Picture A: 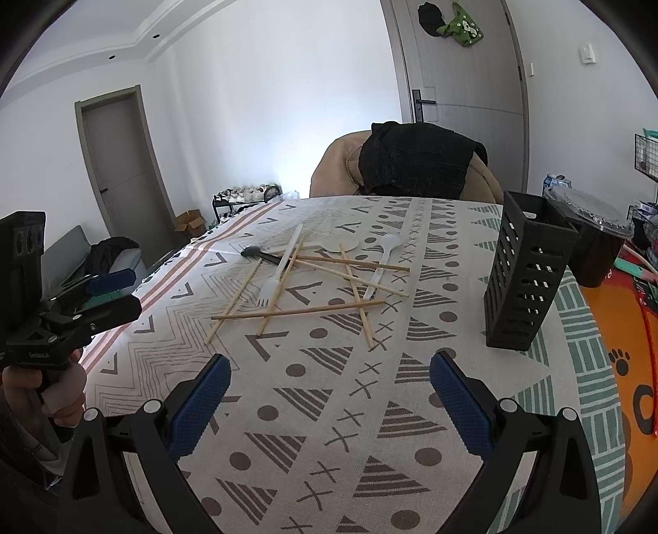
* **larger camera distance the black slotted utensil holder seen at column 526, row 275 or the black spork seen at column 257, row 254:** The black spork
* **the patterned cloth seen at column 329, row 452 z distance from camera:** 145mm
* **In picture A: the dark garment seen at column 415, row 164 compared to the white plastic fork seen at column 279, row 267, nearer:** The white plastic fork
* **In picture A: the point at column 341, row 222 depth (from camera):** 440mm
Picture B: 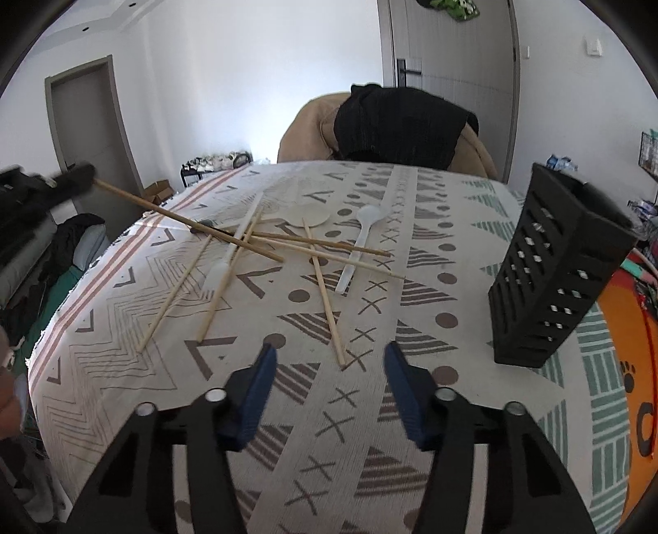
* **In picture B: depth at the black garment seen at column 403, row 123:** 445mm
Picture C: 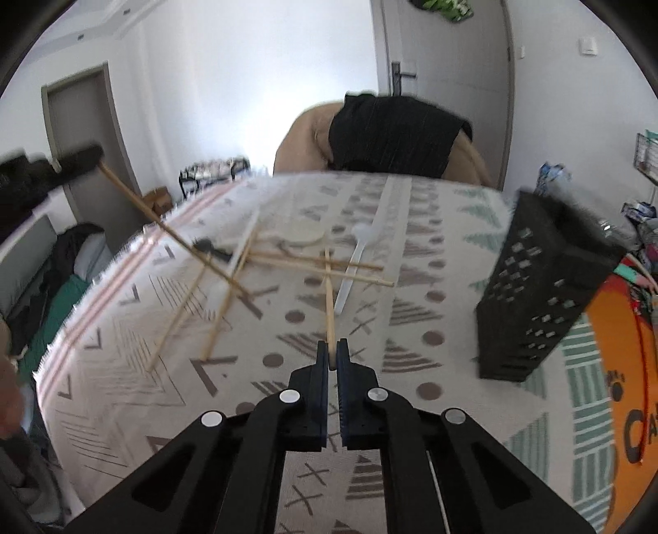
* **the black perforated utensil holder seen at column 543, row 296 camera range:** 97mm
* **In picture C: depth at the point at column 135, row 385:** 171mm
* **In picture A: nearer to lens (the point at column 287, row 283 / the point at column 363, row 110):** The point at column 287, row 283
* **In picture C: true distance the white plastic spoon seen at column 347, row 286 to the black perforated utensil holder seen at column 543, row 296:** 173mm
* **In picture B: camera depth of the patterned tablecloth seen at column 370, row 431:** 124mm
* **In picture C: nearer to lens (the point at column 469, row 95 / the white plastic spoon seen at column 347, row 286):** The white plastic spoon seen at column 347, row 286
